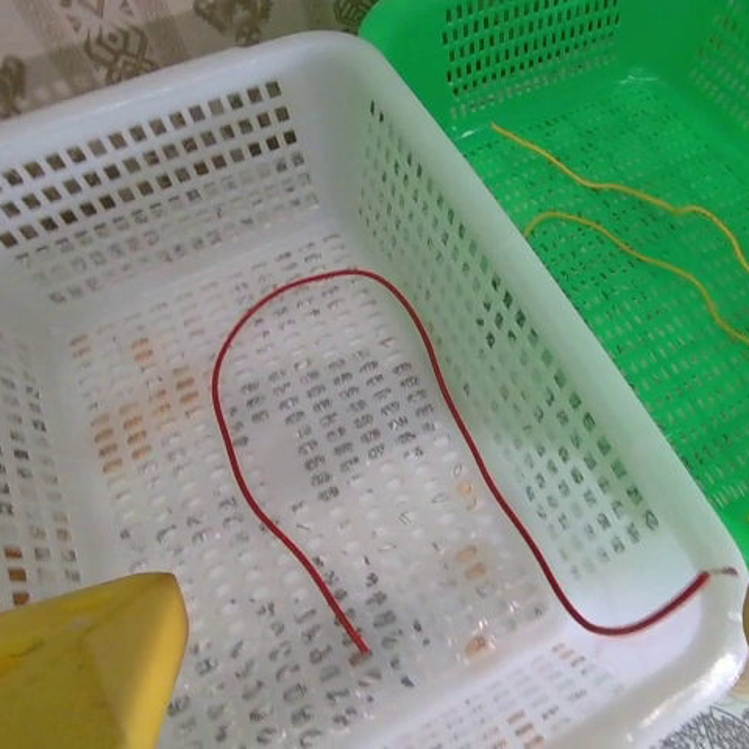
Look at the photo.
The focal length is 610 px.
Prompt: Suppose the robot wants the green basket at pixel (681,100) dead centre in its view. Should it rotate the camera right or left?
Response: right

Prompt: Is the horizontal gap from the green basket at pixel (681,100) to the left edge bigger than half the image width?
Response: yes

